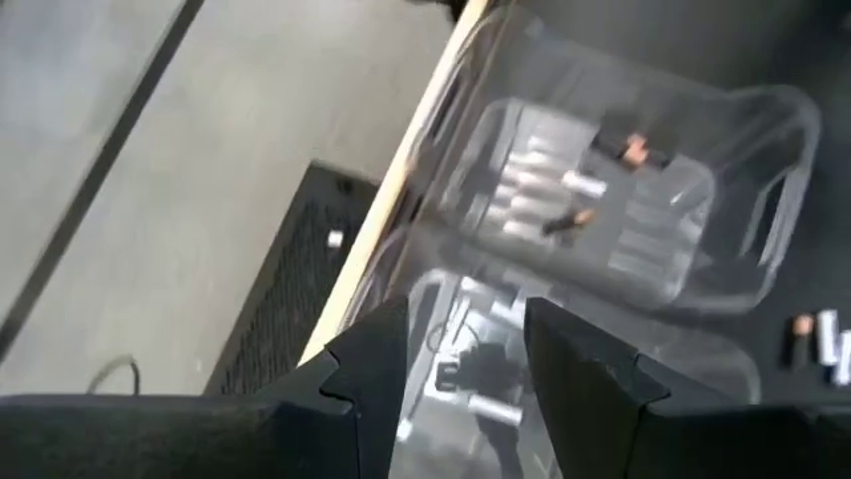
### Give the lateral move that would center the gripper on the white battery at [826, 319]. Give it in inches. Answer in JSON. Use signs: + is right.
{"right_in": 12.1}

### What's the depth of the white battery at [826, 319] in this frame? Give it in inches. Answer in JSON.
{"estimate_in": 13.5}

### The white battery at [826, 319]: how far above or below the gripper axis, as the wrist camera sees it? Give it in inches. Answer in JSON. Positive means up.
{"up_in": -4.7}

